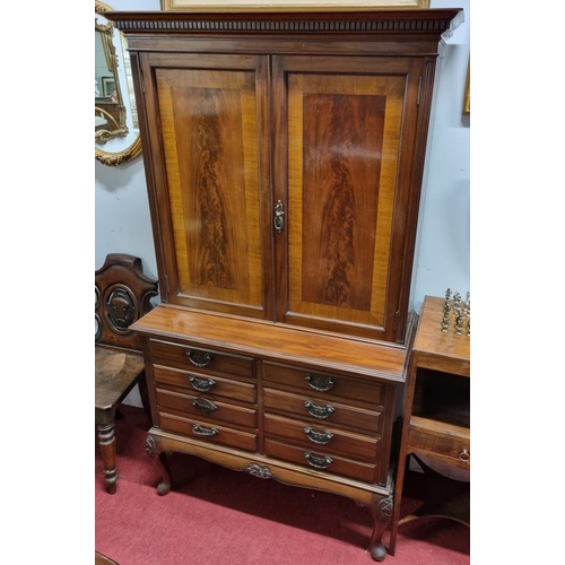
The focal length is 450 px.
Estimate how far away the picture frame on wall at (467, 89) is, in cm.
153.0
